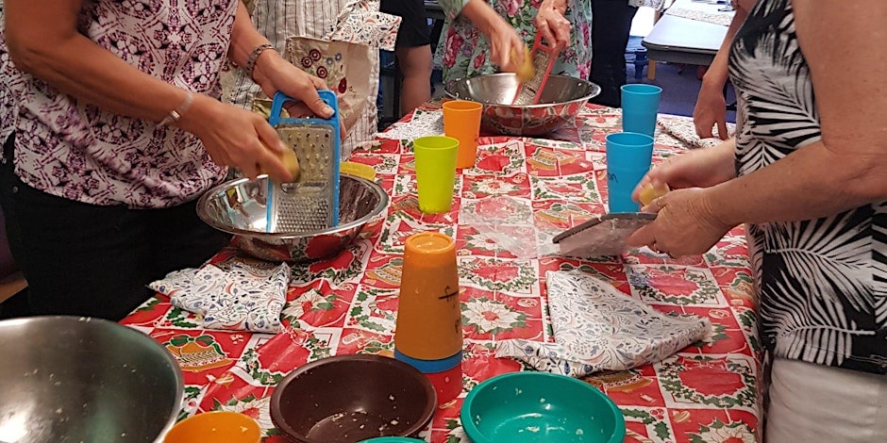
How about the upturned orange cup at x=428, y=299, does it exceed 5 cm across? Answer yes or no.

Yes

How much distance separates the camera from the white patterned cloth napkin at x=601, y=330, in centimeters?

131.2 cm

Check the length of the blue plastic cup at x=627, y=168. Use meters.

0.119 m

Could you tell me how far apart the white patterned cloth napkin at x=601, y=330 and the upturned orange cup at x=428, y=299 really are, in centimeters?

24.8 cm

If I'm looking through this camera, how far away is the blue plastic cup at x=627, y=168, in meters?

1.575 m

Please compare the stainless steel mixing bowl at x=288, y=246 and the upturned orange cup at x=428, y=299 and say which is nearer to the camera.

The upturned orange cup

